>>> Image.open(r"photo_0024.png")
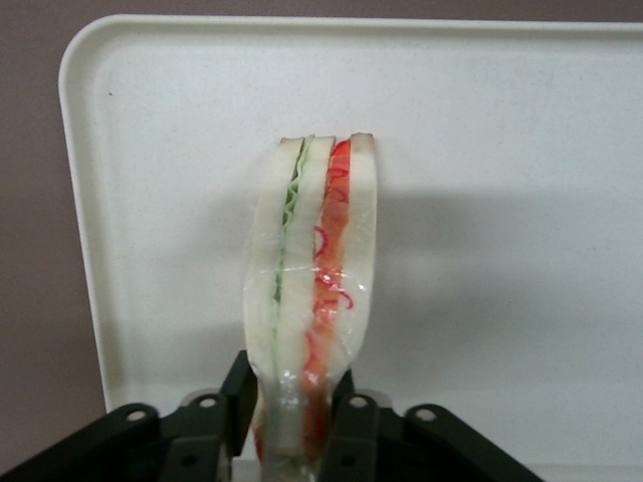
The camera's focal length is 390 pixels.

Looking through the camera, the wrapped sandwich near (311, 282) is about 147 millimeters away.
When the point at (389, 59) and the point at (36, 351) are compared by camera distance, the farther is the point at (36, 351).
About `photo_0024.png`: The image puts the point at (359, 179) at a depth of 173 millimeters.
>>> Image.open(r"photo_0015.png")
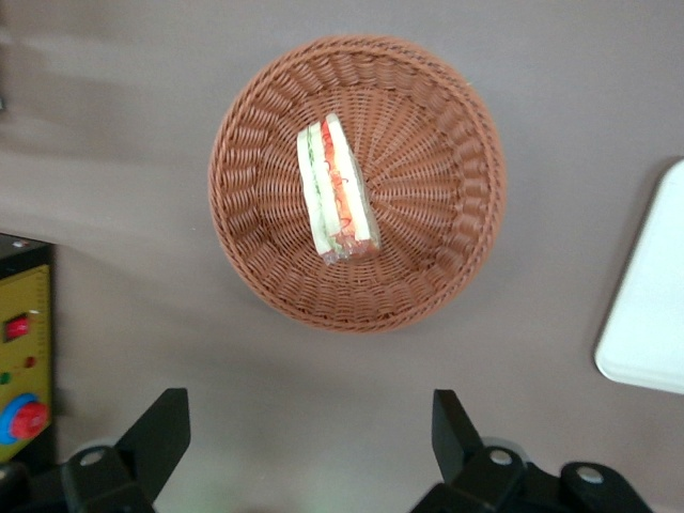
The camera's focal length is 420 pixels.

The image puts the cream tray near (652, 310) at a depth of 474 millimeters.
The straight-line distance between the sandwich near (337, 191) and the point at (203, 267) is 222 millimeters.
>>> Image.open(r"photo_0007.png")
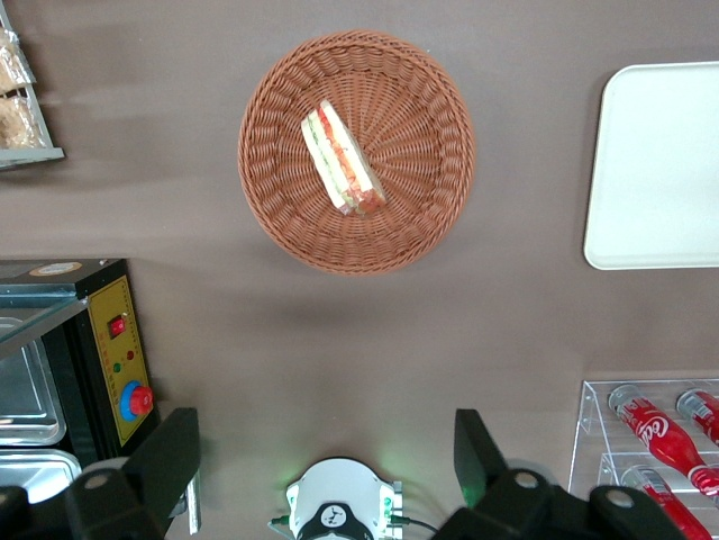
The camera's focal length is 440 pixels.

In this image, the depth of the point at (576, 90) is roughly 555 millimeters.
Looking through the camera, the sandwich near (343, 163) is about 494 millimeters away.
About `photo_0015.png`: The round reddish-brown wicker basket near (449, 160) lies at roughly 438 millimeters from the camera.
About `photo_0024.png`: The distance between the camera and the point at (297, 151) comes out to 185 millimeters.
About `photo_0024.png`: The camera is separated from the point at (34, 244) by 210 millimeters.
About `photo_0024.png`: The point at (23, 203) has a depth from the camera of 205 millimeters.
